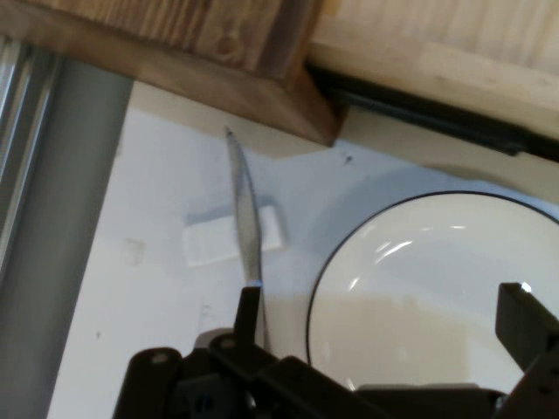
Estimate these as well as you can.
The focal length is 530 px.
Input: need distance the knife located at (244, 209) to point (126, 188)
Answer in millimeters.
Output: They're about 103 mm apart.
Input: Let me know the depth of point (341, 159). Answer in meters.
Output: That's 0.377 m.
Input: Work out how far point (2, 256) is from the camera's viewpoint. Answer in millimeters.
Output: About 509 mm from the camera.
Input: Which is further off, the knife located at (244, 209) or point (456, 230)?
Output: I'd go with the knife located at (244, 209).
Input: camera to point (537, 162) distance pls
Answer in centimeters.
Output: Approximately 34.0 cm.
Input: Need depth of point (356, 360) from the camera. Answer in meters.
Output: Around 0.347 m.
